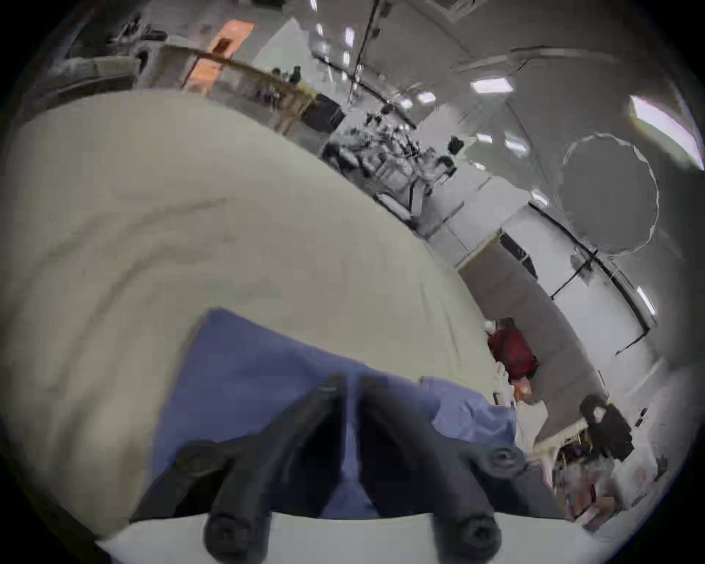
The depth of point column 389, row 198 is 2.4 m.
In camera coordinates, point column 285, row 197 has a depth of 0.4 m.
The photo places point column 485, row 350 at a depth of 0.6 m.
